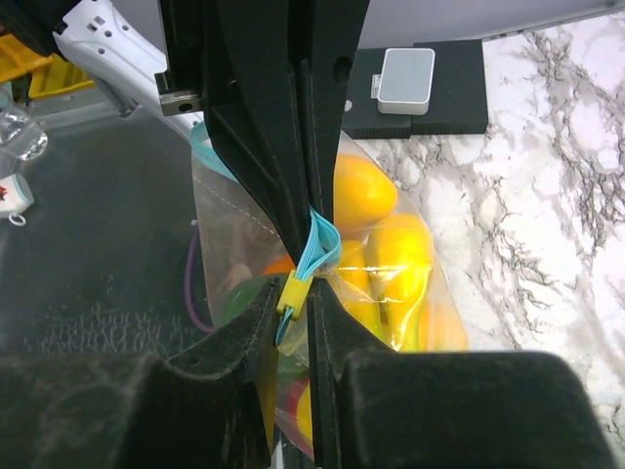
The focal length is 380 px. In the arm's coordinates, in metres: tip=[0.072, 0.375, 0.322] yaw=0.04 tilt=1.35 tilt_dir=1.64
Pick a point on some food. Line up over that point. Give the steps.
Food: at (400, 248)
Going straight down, the gripper lands at: (300, 287)
Error right in the image ~ 0.043 m
Error up in the image ~ 0.031 m
Image right, in the arm's axes = (cos(yaw), sin(yaw)) = (cos(0.04), sin(0.04)) = (0.999, 0.040)
Image up, in the arm's axes = (-sin(yaw), cos(yaw)) = (-0.040, 0.999)
Move = error right * image right + error up * image up = 0.043 * (0.999, 0.040) + 0.031 * (-0.040, 0.999) = (0.042, 0.033) m
New position = tip + move = (0.072, 0.375) + (0.042, 0.033) = (0.114, 0.408) m
Length of the move = sqrt(0.042**2 + 0.033**2) = 0.053 m
Lined up to begin with (within 0.02 m)? 0.053 >= 0.02, so no
